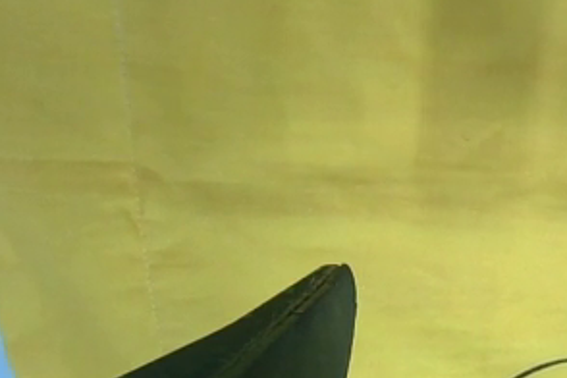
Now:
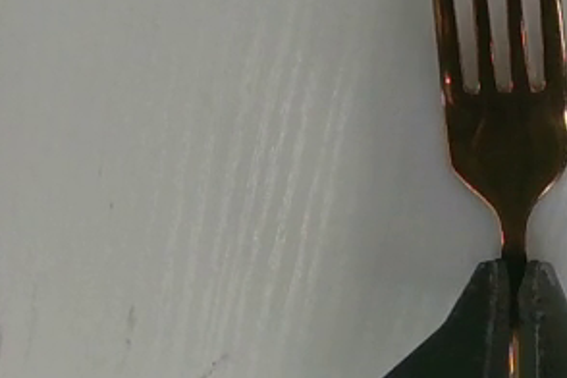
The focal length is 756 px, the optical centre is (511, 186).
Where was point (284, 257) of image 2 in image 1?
out of view
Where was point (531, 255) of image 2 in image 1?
moved
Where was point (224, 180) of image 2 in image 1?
out of view
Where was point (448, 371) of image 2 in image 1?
on the gripper
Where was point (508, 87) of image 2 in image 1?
out of view
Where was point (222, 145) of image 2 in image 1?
out of view
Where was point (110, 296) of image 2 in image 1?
out of view
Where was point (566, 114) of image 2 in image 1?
out of view
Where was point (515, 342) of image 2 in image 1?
on the gripper
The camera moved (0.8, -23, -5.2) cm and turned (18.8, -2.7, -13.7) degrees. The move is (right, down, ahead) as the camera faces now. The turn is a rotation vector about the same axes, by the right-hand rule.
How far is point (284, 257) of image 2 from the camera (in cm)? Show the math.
Same point in image 1: out of view, so can't triangulate
Depth ≈ 14.8 cm
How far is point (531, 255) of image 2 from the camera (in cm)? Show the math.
Same point in image 1: it moved, so can't triangulate
Depth ≈ 14.5 cm
